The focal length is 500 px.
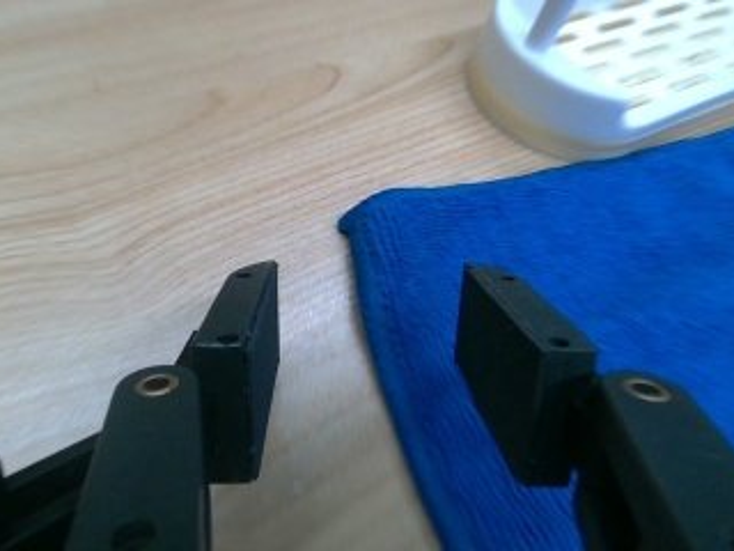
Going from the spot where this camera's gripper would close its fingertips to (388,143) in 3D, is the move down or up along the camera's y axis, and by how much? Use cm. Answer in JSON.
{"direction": "up", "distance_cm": 4.8}

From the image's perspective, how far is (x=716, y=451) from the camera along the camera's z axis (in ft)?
0.190

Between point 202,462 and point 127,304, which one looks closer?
point 202,462

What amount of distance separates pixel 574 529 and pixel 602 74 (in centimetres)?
14.7

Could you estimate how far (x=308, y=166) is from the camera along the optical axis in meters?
0.145

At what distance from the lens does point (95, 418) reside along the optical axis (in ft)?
0.320

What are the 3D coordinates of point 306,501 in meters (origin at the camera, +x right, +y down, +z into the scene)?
(-0.012, 0.046, 0.099)

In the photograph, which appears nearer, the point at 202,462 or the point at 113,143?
the point at 202,462

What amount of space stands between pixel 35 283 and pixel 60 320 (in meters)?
0.012

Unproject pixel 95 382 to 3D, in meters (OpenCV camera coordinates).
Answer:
(-0.058, 0.023, 0.101)

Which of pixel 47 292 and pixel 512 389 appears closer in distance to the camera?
pixel 512 389

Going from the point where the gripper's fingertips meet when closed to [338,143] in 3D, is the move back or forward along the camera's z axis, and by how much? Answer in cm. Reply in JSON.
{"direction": "forward", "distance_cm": 3.9}

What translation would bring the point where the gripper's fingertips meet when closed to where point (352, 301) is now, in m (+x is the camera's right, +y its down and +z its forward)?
(-0.004, 0.000, 0.012)

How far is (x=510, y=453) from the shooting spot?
80 mm

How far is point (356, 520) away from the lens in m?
0.100

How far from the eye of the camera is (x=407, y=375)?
0.380 feet

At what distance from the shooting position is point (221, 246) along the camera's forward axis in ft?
0.409

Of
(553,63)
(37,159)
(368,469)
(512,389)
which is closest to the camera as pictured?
(512,389)

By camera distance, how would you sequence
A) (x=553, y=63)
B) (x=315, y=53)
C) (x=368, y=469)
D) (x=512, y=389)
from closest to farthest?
1. (x=512, y=389)
2. (x=368, y=469)
3. (x=553, y=63)
4. (x=315, y=53)

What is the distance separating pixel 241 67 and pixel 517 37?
87 millimetres

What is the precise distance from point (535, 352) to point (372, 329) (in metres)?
0.053

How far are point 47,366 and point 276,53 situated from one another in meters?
0.123

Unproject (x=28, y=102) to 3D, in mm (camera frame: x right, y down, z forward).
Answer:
(-99, -51, 136)

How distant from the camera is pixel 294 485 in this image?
10.0 centimetres

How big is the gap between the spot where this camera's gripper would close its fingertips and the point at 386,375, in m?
0.017

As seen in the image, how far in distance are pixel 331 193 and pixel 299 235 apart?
0.017 meters

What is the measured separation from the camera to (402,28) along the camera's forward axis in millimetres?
189
